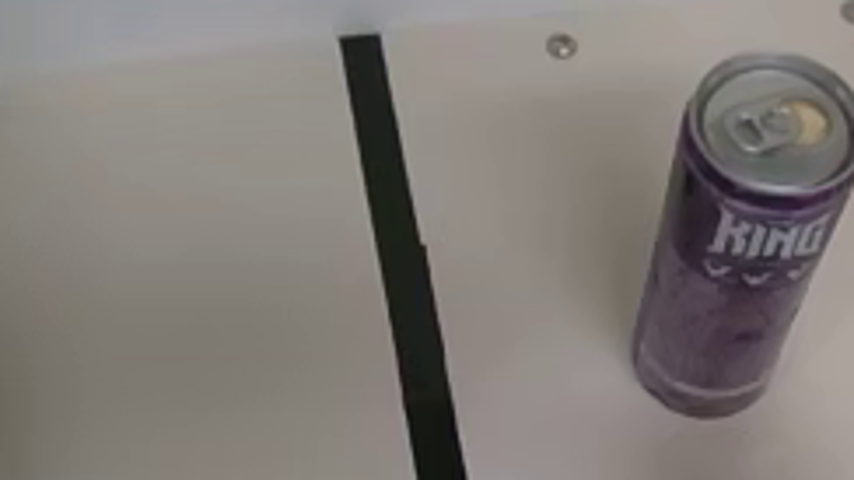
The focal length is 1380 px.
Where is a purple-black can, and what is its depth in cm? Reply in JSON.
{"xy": [771, 152], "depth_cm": 41.2}
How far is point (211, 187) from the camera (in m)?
0.575
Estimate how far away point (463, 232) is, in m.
0.572
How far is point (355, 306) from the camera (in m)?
0.552
